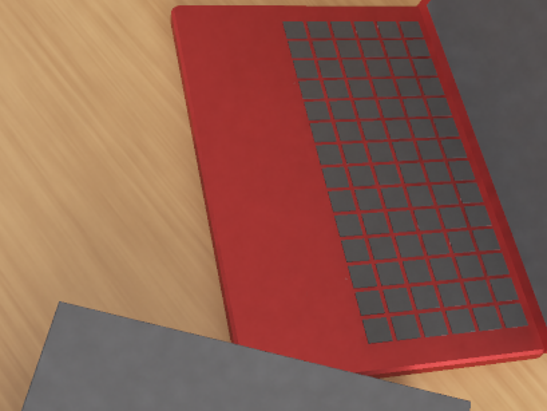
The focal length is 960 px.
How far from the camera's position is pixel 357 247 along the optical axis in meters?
0.62

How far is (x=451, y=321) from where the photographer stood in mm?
609

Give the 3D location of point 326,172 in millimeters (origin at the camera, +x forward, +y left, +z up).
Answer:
(653, -36, 23)

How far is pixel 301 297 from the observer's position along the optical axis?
598 millimetres

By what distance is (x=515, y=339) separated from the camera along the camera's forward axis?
612mm

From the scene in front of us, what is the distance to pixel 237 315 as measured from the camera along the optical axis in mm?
582

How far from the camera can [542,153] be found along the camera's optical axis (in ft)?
2.06

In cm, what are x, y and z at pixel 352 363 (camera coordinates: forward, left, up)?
(58.0, -4.8, -9.5)

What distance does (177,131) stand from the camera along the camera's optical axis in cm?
66.2

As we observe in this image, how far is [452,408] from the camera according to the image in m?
0.51

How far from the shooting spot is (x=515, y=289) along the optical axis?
633 mm

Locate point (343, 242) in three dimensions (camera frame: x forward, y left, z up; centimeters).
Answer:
(62.4, -4.5, -2.4)
